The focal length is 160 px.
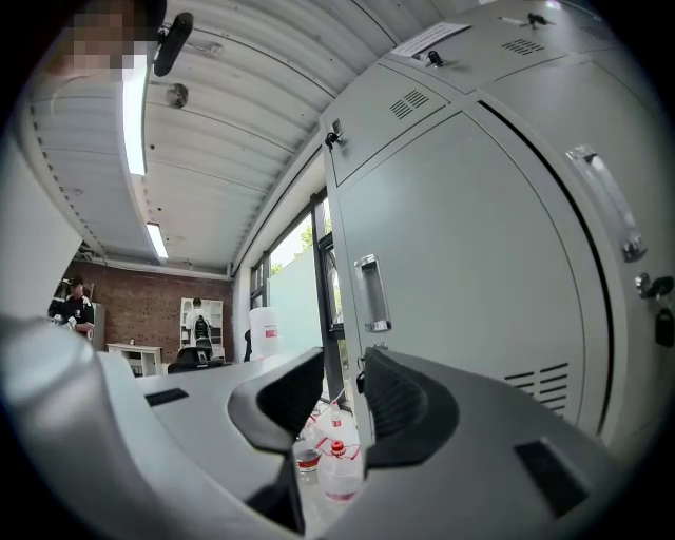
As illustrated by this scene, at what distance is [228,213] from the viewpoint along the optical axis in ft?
7.06

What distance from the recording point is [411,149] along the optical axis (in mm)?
192

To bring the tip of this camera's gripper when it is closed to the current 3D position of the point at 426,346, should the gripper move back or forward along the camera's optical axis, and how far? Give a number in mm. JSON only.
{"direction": "forward", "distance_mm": 47}

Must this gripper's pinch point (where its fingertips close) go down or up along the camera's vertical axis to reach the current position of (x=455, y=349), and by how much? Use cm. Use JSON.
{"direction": "down", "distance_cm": 2.6}

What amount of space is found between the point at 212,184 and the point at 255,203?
0.67 meters

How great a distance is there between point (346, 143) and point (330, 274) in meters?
1.22

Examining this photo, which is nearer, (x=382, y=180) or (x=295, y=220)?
(x=382, y=180)

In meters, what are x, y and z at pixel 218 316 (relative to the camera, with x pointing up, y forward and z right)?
(-1.163, 3.389, -3.114)

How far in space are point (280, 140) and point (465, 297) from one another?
1.99 m

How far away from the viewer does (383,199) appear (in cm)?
22.2

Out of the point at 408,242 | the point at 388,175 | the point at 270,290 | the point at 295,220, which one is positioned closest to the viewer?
the point at 408,242

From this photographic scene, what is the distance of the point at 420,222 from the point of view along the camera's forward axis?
0.18 metres

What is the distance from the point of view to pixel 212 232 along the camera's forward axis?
8.057ft

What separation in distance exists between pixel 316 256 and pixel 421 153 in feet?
4.55

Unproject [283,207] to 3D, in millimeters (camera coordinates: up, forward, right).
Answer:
(829, 1913, -753)

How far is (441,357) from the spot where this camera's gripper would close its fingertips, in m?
0.12

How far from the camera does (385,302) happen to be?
0.655ft

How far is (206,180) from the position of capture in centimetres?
149.2

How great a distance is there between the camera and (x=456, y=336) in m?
0.13

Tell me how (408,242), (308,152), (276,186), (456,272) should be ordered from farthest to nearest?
(276,186), (308,152), (408,242), (456,272)

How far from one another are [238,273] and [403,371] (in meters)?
4.25

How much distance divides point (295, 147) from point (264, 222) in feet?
4.09

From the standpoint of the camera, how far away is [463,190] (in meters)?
0.14

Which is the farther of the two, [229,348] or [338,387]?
[229,348]

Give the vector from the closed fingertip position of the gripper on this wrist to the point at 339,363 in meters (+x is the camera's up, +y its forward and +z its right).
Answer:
(-0.735, 1.146, -0.013)

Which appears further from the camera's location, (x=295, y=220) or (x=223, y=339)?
(x=223, y=339)

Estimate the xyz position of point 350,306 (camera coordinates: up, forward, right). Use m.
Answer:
(-0.055, 0.245, 0.015)
